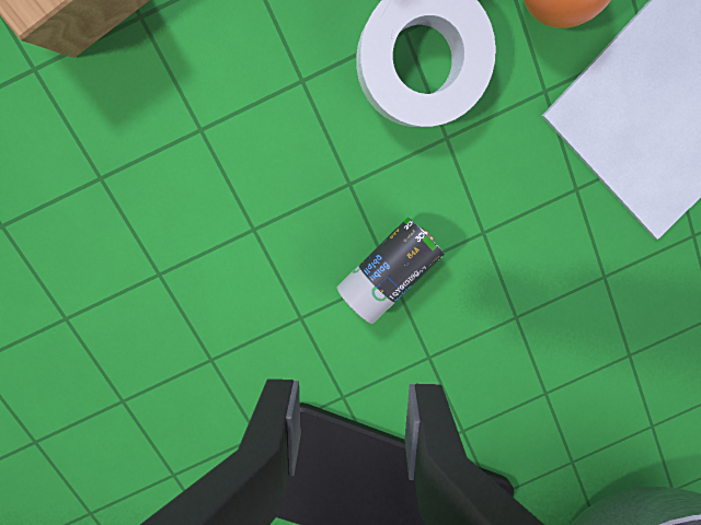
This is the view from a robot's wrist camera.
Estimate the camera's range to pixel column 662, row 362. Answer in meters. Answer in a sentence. In camera coordinates, pixel column 662, row 362 has a depth of 0.284 meters.
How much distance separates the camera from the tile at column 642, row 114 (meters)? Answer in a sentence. The distance from the camera to the tile at column 642, row 114 is 0.241 meters.
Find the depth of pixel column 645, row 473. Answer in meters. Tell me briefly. Pixel column 645, row 473 is at a depth of 0.303 meters.
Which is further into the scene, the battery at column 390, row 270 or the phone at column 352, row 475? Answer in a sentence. Of the battery at column 390, row 270 and the phone at column 352, row 475, the more distant from the viewpoint is the phone.
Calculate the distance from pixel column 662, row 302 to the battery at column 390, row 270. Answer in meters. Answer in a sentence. The real-world distance between pixel column 662, row 302 and the battery at column 390, row 270 is approximately 0.165 meters.
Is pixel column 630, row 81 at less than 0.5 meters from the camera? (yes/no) yes
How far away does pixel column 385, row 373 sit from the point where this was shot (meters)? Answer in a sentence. The z-distance from the camera to pixel column 385, row 373 is 0.269 meters.
